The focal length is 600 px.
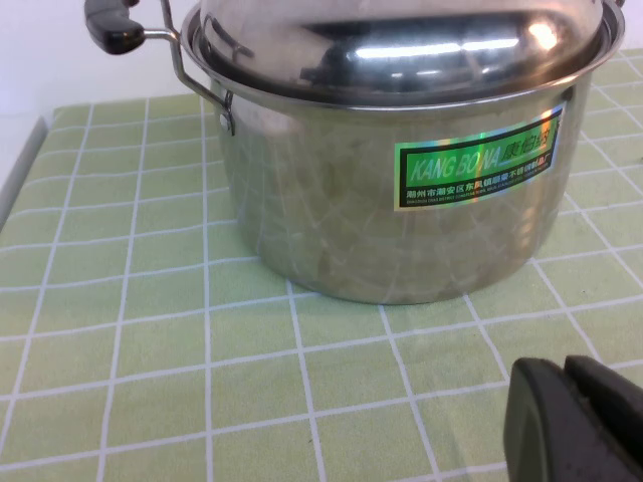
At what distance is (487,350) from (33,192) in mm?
342

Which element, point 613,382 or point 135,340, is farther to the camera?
point 135,340

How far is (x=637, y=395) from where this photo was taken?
9.3 cm

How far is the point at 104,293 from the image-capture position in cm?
35.7

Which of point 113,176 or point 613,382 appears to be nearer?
point 613,382

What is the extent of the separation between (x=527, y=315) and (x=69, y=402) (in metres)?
0.234

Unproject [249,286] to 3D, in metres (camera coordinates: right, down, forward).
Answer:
(-0.040, 0.022, 0.352)

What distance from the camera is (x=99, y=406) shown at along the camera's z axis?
0.961 feet

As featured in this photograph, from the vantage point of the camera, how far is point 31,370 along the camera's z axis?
31.4cm

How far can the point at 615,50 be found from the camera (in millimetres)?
267

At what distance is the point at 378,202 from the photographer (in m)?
0.277

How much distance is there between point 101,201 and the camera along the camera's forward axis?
0.435 metres

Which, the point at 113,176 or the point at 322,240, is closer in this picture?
the point at 322,240

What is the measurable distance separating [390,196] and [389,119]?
0.041 meters

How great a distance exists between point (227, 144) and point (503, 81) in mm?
141

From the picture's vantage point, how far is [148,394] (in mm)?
296

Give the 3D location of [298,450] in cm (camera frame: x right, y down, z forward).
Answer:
(-0.8, 8.8, 26.6)

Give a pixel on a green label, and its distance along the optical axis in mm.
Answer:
[474,157], 263 mm
